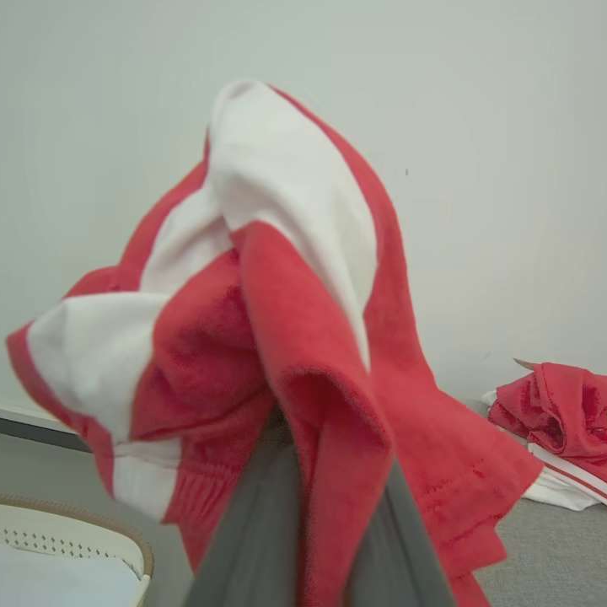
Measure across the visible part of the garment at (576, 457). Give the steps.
True span ≈ 12.3 cm
Edge pixels: (576, 509), (578, 368)
Apparent span = √((578 − 576)² + (509 − 368)²) = 141 px
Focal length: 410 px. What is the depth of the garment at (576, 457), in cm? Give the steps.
Distance from the camera = focal length × true span ÷ apparent span = 410 × 12.3 ÷ 141 = 35.8 cm
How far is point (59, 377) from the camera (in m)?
0.085
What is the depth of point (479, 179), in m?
0.546
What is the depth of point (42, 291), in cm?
67.9
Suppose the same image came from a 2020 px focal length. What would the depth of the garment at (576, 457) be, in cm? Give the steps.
Distance from the camera = focal length × true span ÷ apparent span = 2020 × 12.3 ÷ 141 = 176.2 cm
